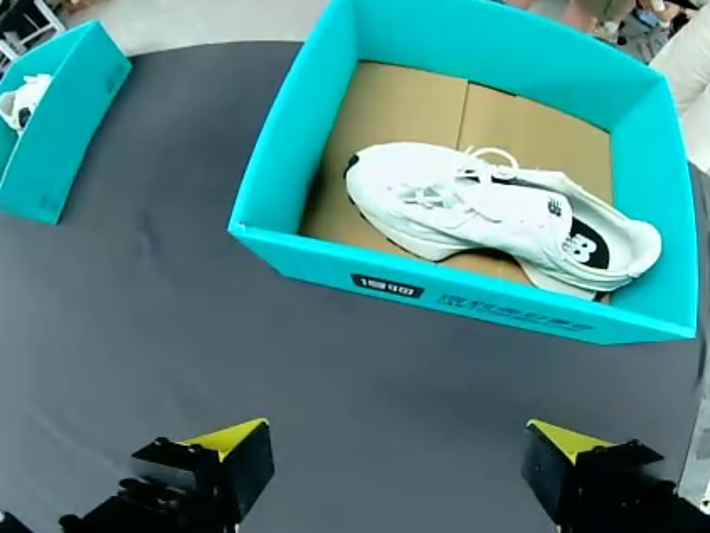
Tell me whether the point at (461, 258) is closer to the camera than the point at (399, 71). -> Yep.
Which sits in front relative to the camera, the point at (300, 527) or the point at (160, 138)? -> The point at (300, 527).
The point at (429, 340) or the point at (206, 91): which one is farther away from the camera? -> The point at (206, 91).
